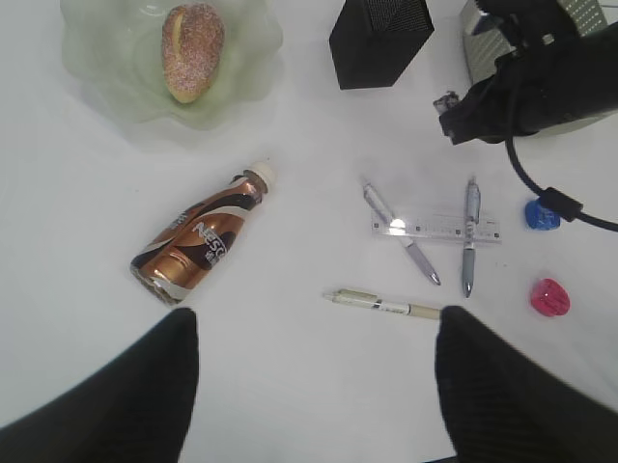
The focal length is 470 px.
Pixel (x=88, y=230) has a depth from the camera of 18.2 inches.
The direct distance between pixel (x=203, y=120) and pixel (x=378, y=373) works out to 12.8 inches.
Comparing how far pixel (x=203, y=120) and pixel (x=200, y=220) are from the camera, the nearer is pixel (x=200, y=220).
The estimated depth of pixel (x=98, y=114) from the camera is 19.6 inches.
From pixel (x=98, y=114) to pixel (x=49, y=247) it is 5.7 inches.
